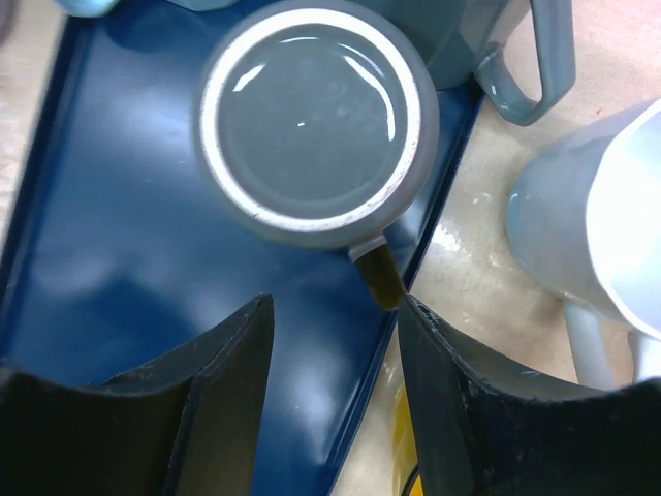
Fingertips to the dark grey mug at (460, 36): how far? In millimetres, please. Answer in JSON. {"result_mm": 111}
How far ahead of the fingertips, along the approach axis, is the blue tray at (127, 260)? In millimetres, please. Answer in JSON. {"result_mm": 61}
How far are the tips of the gripper jaws from the handle at (591, 364)? In millimetres, please. Answer in JSON. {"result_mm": 127}
Side of the blue tray with respect to the end effector: left or right? Answer in JSON. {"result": "left"}
